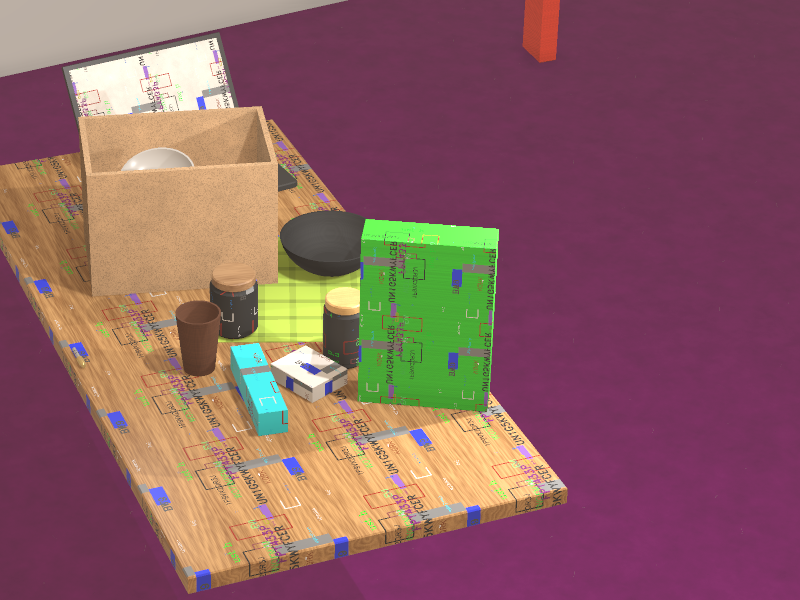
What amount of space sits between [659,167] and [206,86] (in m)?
1.881

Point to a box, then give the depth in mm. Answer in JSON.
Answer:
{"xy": [426, 314], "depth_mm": 3460}

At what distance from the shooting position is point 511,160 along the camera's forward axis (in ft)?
19.132

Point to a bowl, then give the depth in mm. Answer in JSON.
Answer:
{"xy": [324, 242], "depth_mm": 3926}

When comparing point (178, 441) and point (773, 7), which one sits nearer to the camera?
point (178, 441)

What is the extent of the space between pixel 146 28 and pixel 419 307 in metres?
3.024

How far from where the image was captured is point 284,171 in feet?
13.552

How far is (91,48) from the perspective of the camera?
6.243m

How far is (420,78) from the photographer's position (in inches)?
244.11

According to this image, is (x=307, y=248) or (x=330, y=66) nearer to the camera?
(x=307, y=248)

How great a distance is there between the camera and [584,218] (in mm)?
5597

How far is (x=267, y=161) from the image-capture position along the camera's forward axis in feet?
12.390

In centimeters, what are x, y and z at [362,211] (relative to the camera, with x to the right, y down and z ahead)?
(-8.9, -21.0, 559.7)

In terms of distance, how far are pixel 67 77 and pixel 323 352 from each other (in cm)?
80.7

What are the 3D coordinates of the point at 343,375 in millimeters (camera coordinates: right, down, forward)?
(-86, 114, 3578)

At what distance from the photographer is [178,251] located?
3.769 meters

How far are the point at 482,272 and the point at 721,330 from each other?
1878 mm

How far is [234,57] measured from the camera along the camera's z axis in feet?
20.591

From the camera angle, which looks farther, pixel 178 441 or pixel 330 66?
pixel 330 66
